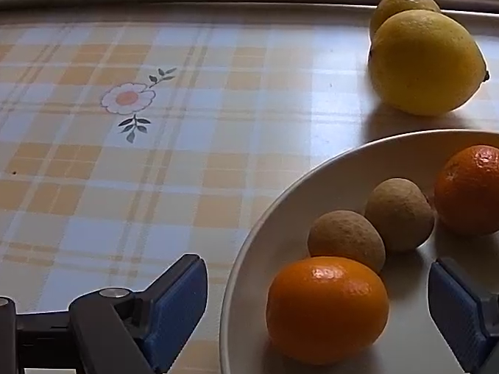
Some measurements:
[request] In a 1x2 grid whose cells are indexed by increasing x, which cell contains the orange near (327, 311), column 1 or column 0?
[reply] Column 1
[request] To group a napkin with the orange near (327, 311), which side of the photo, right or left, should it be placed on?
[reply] Right
